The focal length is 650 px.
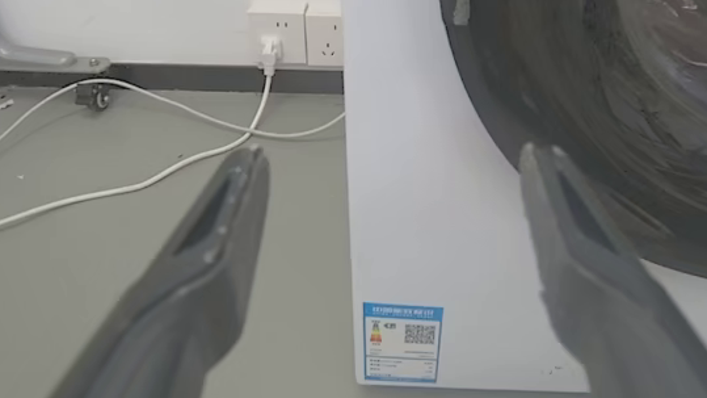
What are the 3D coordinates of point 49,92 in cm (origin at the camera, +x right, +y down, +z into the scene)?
(-54.6, -19.3, 119.1)

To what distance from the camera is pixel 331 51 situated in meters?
1.078

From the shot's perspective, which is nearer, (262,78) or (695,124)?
(695,124)

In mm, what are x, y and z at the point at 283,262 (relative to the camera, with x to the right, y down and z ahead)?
(-86, 77, 839)

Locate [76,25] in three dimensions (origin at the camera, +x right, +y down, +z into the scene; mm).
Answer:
(-474, -298, 1120)

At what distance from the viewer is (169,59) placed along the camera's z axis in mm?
1155

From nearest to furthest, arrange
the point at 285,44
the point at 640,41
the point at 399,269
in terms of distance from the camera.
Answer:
1. the point at 640,41
2. the point at 399,269
3. the point at 285,44

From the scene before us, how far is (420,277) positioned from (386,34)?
22.4 cm

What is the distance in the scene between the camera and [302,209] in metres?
0.920

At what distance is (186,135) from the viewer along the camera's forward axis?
3.554 feet

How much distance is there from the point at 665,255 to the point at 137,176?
2.575 feet

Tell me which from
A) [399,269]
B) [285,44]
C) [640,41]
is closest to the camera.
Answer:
[640,41]

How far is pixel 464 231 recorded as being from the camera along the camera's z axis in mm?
500

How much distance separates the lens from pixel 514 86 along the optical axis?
376mm

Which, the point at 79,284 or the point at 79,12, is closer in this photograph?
the point at 79,284

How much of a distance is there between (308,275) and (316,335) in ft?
0.308

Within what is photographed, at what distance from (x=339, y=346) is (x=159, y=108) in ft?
2.025

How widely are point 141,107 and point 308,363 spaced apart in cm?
63.6

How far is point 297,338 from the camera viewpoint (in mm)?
747

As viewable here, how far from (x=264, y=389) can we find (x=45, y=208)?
0.461 metres

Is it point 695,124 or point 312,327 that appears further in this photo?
point 312,327

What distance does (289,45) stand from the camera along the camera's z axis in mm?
1083

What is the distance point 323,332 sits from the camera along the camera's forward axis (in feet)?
2.461
